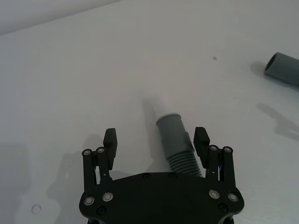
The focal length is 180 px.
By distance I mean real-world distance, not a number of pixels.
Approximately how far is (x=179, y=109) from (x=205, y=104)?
0.03 metres

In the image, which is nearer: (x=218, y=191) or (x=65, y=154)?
(x=218, y=191)

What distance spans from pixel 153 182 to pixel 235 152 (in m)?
0.12

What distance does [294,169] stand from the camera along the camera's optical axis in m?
0.18

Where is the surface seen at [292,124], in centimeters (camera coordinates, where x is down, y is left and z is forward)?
(1.3, -16.7, 21.2)

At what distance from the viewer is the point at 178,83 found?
0.23 meters

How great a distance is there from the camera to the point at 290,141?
0.658 feet

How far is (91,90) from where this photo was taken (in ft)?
0.74

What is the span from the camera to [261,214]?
0.16 meters

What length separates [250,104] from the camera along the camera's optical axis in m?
0.22

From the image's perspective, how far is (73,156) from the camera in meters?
0.19

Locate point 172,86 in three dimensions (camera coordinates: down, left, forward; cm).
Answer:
(-3.2, -2.9, 22.3)

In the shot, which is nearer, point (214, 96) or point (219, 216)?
point (219, 216)

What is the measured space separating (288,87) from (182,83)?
14.1cm

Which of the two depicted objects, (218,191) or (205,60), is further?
(205,60)

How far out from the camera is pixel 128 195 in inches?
3.86

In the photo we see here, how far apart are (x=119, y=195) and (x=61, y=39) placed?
262mm

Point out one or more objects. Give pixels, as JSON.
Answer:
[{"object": "smooth cuff", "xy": [170, 128]}]
